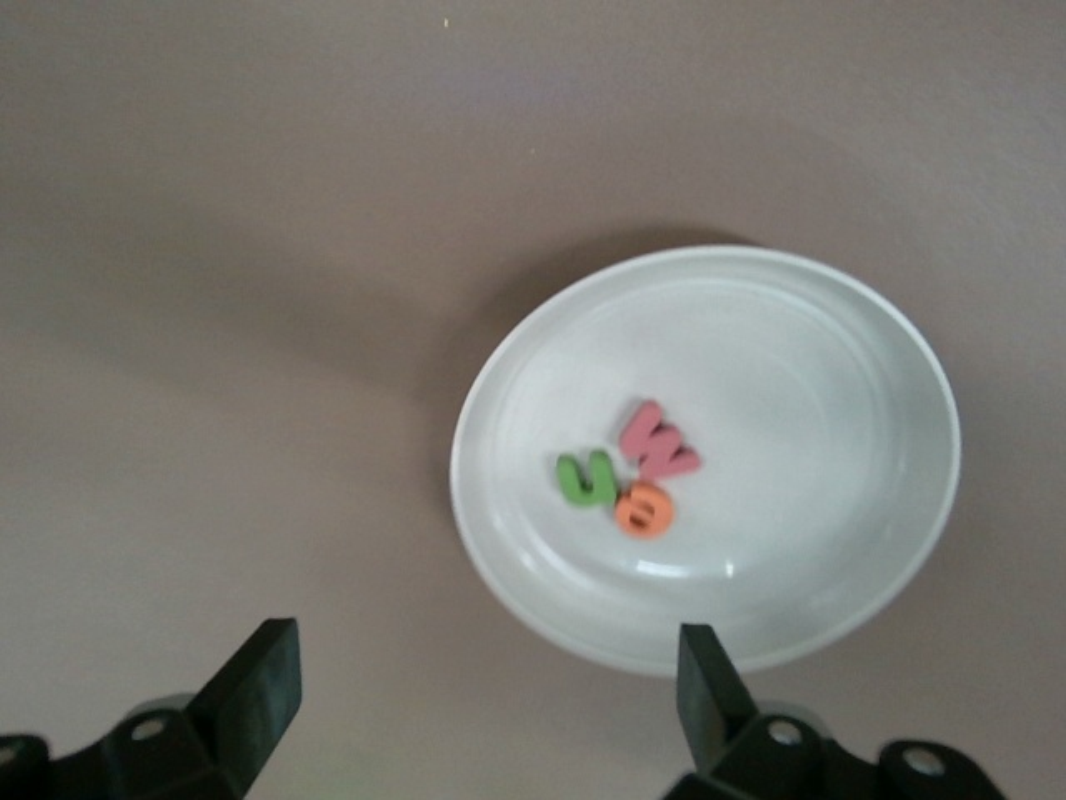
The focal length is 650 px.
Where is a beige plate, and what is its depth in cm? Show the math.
Pixel: (833, 384)
Edges: (451, 476), (959, 445)
Apparent size = √((959 − 451)² + (476 − 445)²) = 509 px
Real size ≈ 19.7 cm
Distance = focal length × real size ÷ apparent size = 650 × 19.7 ÷ 509 = 25.2 cm
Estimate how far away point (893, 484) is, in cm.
26.2
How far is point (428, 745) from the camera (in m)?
0.370
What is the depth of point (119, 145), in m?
0.241
